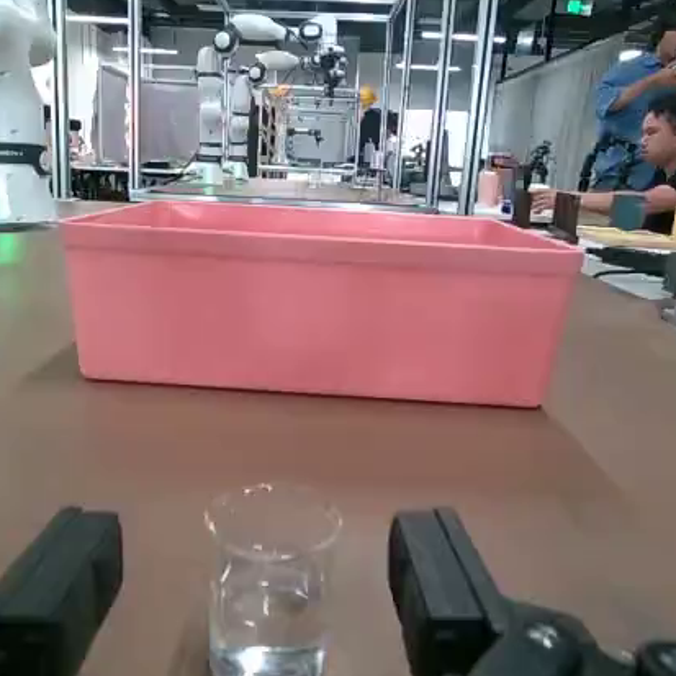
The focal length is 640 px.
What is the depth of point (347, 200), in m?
2.439
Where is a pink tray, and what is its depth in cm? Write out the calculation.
Location: (193, 293)
Edges: (69, 285), (564, 316)
Size in the image = √((564 − 69)² + (316 − 285)²) = 496 px
Real size ≈ 30.0 cm
Depth = focal length × real size ÷ size in the image = 640 × 30.0 ÷ 496 = 38.7 cm
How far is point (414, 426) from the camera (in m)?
0.367
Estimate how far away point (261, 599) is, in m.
0.165
